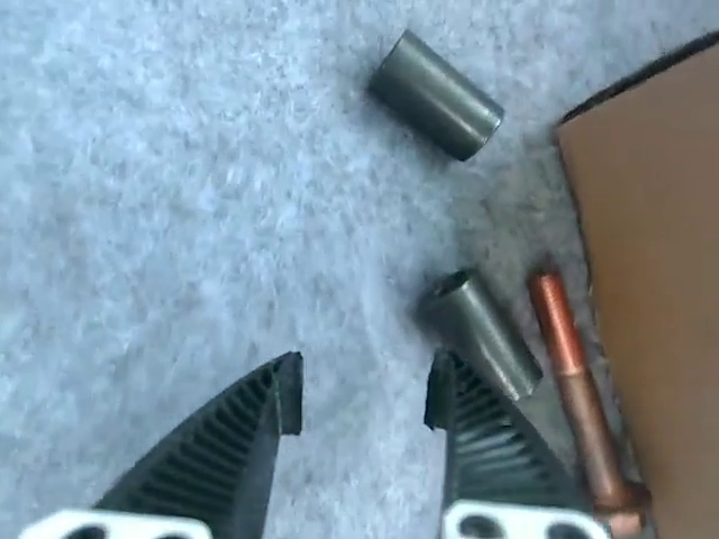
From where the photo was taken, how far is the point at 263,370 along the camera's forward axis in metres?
0.11

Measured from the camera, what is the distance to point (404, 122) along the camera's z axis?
0.14 meters

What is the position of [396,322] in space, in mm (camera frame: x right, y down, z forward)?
(8, 15, 141)

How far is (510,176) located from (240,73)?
3.20 inches

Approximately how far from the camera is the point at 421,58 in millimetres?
129

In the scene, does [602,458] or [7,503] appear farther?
[602,458]

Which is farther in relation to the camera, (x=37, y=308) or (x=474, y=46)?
(x=474, y=46)

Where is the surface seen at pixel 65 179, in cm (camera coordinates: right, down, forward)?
(-7.3, -2.2, 12.3)

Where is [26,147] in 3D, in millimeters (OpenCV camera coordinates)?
(-82, -29, 121)

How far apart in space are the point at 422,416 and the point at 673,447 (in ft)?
0.22

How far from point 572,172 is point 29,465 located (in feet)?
0.53

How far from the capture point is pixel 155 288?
0.13 m

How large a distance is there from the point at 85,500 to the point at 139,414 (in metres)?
0.02

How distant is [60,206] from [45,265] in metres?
0.01

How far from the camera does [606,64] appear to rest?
0.524 feet

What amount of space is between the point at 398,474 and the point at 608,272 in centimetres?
8.1

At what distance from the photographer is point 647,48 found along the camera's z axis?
6.44 inches

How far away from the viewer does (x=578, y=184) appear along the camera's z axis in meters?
0.15

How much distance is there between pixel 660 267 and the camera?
0.12 metres

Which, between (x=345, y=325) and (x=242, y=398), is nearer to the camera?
(x=242, y=398)

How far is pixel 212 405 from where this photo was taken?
0.10 metres
